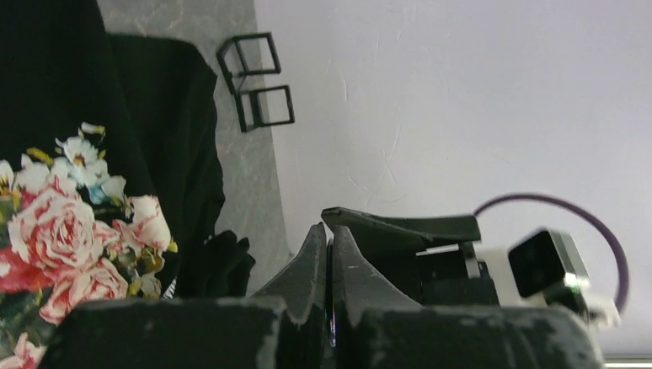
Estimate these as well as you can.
1. Tell me how far into the scene the point at (184, 101) sits, measured from the camera. Tell me briefly.
About 15.1 in from the camera.
2. Tell me how far into the scene the point at (114, 59) sits, measured from the camera. Tell me briefly.
About 12.7 in from the camera.
3. Tell me how far into the scene the point at (540, 24) sits, measured from the camera. Tell me briefly.
About 27.4 in from the camera.
4. Tell me how far into the scene the point at (117, 125) sits, measured from the camera. Tell me briefly.
About 11.6 in from the camera.
5. Tell me how far into the scene the point at (402, 164) sits, measured from the camera. Tell me briefly.
About 31.0 in from the camera.
6. Tell me how far into the scene the point at (336, 47) sits, measured from the camera. Tell me briefly.
About 30.0 in from the camera.
